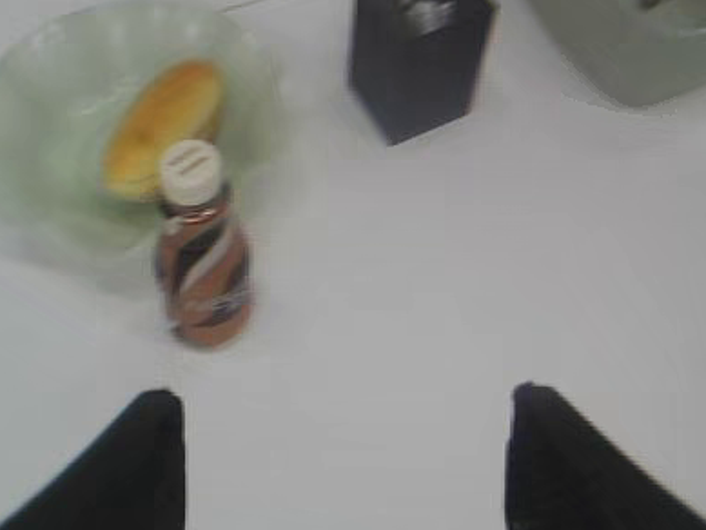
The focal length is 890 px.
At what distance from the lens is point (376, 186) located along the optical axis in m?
0.646

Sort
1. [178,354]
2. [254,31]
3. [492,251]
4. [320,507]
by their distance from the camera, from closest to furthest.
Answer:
[320,507] < [178,354] < [492,251] < [254,31]

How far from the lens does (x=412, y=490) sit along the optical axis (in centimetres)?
54.0

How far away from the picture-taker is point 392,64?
23.74 inches

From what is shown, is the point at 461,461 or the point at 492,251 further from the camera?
the point at 492,251

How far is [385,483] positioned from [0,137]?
1.121 feet

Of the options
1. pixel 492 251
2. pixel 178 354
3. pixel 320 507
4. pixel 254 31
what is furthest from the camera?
pixel 254 31

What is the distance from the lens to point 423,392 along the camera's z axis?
570 mm

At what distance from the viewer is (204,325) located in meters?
0.543

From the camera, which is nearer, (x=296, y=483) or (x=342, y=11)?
(x=296, y=483)

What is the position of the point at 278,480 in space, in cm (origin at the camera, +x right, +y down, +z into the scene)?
(-4.4, 12.8, 53.8)

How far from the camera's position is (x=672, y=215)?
25.36 inches

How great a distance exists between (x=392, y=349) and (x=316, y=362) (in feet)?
0.165

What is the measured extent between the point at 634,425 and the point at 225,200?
0.956 ft

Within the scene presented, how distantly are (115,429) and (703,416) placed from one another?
0.533m

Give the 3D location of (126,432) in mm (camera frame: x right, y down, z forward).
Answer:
(-26, 19, 103)

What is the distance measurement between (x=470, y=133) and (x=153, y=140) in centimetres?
24.1

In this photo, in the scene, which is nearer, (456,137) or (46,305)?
(46,305)

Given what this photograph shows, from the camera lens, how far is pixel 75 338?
57.7 centimetres

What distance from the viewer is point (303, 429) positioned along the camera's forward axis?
0.555m

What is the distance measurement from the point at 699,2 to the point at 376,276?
0.373 meters

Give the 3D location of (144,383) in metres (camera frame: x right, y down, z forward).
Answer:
(-0.131, 0.075, 0.564)

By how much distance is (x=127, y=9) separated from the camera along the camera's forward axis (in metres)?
0.647
